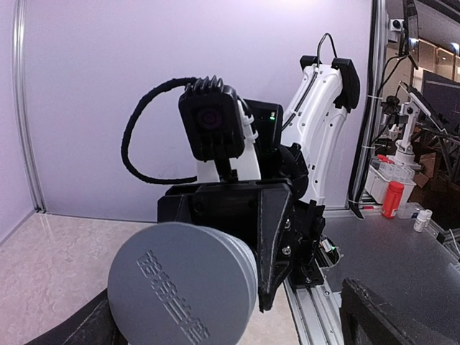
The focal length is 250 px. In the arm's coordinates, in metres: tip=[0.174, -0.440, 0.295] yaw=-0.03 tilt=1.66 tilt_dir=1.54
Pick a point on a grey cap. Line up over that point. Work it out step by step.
Grey cap: at (182, 287)
Going straight down, the gripper lands at: (234, 298)
Error right in the picture: about -0.017 m
Error up in the picture: about -0.016 m (measured parallel to the ground, though from here the point appears above the landing spot)
Picture right, in the arm's axes = (cos(yaw), sin(yaw)) = (cos(-0.03), sin(-0.03)) = (1.000, -0.030)
Picture up, in the arm's axes = (-sin(yaw), cos(yaw)) = (0.030, 1.000)
Move = error right * picture right + error up * picture up = -0.017 * (1.000, -0.030) + (-0.016) * (0.030, 1.000) = (-0.017, -0.015) m
New position = tip + move = (0.174, -0.440) + (-0.017, -0.015) = (0.157, -0.455) m
Length of the move = sqrt((-0.017)^2 + (-0.015)^2) = 0.023 m
Lined up to begin with (within 0.02 m)? 0.023 >= 0.02, so no
